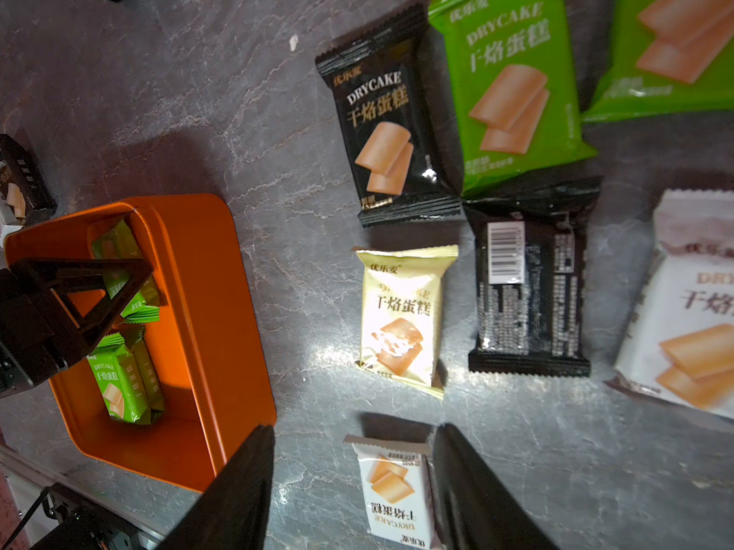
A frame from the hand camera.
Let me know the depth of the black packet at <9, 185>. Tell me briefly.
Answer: The depth is 11.0 inches.
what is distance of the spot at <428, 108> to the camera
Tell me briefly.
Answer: Approximately 5.6 inches.
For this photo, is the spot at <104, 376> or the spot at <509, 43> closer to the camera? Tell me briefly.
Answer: The spot at <509, 43> is in front.
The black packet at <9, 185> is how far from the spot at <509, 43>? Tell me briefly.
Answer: I'd say 17.0 inches.
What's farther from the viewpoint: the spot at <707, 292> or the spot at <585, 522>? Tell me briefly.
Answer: It's the spot at <585, 522>.
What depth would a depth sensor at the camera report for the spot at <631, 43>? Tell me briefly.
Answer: Around 4.4 inches.
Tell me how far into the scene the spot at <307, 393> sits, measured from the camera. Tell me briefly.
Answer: The camera is 9.0 inches from the spot at <307, 393>.
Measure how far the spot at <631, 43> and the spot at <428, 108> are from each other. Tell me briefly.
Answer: 2.8 inches
